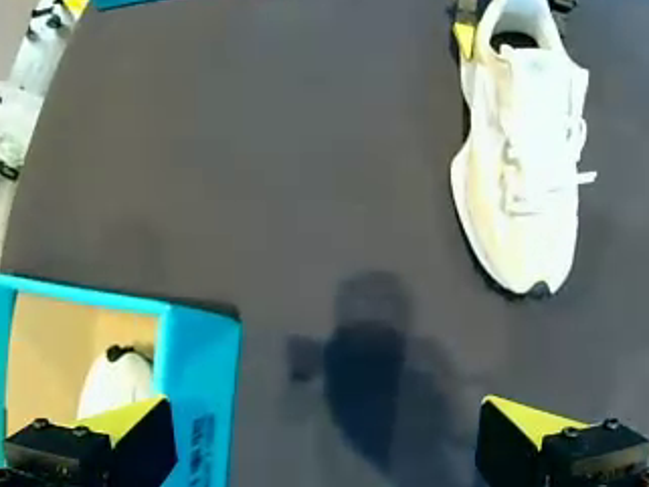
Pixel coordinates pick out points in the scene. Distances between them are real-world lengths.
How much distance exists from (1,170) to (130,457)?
1764mm

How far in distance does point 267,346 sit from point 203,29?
0.382 meters

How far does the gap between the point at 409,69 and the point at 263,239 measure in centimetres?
23.5

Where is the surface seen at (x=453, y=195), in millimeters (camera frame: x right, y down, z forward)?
(118, -44, 378)

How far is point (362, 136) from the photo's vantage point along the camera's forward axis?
1.347 ft

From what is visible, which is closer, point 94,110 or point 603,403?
point 603,403

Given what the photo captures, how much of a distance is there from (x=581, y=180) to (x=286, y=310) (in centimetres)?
27.6

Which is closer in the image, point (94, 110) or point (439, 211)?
point (439, 211)

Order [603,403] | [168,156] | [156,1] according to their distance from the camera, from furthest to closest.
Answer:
[156,1] → [168,156] → [603,403]

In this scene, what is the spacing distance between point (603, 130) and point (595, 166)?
2.00 inches

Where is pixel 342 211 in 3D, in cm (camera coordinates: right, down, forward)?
(1.7, -3.0, 39.5)

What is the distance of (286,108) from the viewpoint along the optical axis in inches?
16.79

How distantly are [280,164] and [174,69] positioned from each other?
0.627ft

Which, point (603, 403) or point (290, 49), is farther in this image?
point (290, 49)

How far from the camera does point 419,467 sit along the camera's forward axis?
334mm

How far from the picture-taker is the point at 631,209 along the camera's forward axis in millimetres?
365

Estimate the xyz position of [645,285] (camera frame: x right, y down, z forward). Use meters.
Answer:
(0.328, 0.044, 0.346)

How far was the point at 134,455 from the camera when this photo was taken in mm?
82

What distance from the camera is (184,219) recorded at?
409mm

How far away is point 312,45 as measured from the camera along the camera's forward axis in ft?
1.453

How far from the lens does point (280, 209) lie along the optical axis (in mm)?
401

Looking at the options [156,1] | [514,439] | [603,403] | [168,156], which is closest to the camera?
[514,439]

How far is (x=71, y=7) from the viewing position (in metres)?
1.346
